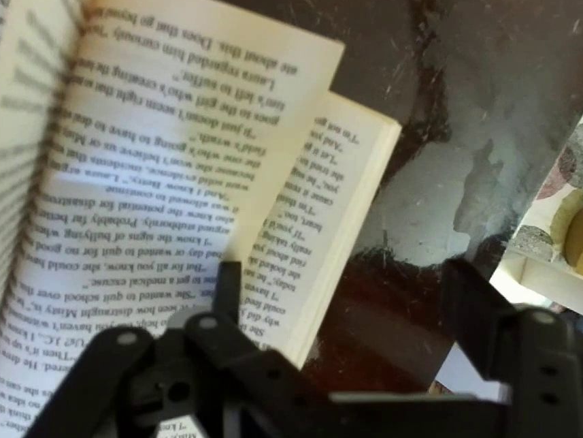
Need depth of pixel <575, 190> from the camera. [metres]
1.159 m.
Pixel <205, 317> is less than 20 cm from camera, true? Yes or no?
Yes.
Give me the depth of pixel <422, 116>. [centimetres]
28.4 cm.
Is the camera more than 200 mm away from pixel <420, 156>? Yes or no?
Yes.
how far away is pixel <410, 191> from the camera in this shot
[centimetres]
29.6 cm.
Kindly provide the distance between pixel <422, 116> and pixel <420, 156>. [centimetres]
2.3 cm.
